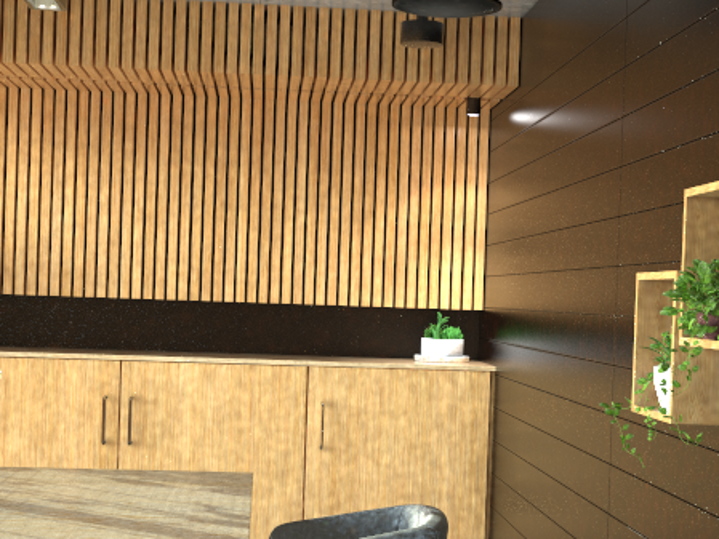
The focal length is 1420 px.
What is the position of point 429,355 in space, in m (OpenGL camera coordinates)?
(0.49, -0.60, -9.78)

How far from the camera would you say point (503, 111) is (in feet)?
31.3

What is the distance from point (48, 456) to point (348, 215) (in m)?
2.63

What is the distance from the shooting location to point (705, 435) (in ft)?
16.2

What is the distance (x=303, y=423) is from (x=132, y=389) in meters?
1.14

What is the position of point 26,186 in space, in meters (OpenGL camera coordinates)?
(-2.30, 0.57, -9.86)

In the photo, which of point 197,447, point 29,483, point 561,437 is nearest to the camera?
point 29,483

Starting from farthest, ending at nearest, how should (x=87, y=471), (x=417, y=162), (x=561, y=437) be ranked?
(x=417, y=162) > (x=561, y=437) > (x=87, y=471)

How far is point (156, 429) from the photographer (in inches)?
366

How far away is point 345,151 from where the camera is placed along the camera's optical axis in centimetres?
1001

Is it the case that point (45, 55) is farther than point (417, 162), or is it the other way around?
point (417, 162)

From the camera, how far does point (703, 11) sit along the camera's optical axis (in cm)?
516

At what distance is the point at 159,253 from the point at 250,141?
1044mm

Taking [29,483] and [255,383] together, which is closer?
[29,483]

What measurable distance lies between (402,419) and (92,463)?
2.05m

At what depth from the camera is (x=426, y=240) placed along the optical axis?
395 inches

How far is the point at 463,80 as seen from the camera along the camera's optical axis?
29.3ft

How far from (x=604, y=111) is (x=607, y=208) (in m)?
0.48

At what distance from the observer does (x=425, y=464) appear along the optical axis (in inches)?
370

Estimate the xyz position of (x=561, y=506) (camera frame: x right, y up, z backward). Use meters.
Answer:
(1.03, -1.22, -7.23)

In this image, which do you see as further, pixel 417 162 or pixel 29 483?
pixel 417 162

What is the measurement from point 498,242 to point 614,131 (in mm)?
3117

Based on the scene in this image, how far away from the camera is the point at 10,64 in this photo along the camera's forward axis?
8.84 m
